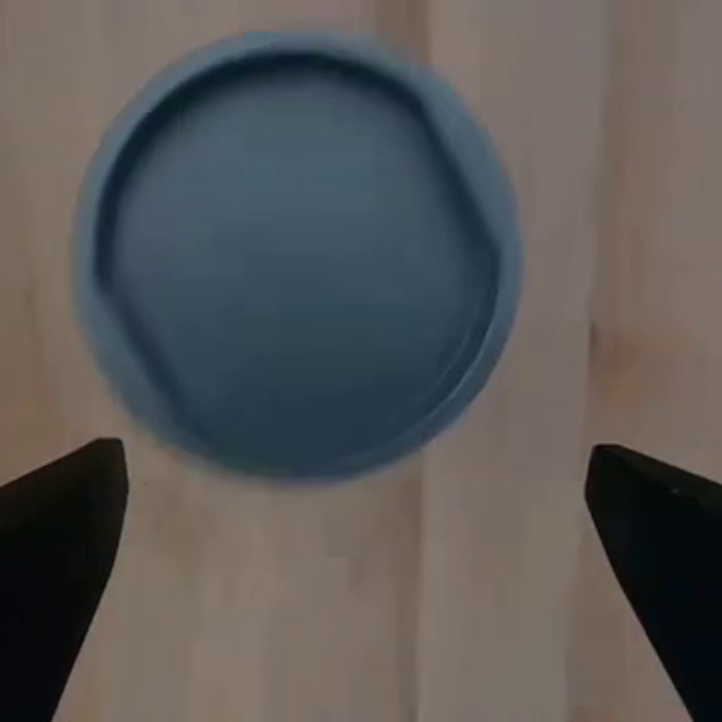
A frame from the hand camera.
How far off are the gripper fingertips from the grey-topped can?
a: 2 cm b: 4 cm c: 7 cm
b
